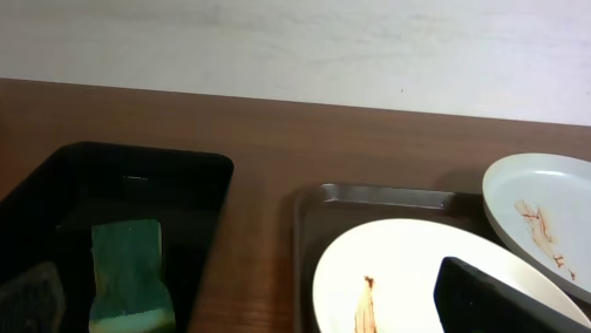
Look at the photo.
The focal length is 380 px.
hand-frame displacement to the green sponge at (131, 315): Left: 0.076 meters, down: 0.132 meters and forward: 0.099 meters.
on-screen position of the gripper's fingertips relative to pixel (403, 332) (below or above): Above.
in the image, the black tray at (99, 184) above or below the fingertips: Above.
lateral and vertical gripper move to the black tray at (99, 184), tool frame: Left: 0.164 meters and down: 0.144 meters.
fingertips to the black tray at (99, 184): 0.352 meters.
